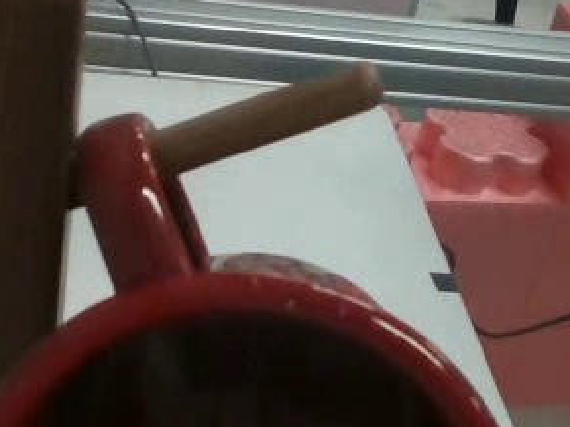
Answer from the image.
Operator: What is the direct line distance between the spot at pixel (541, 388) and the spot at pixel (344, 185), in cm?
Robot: ~75.7 centimetres
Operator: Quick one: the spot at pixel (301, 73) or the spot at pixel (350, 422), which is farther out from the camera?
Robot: the spot at pixel (301, 73)
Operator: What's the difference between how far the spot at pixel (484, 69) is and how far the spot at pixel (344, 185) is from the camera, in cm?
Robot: ~29.1 centimetres
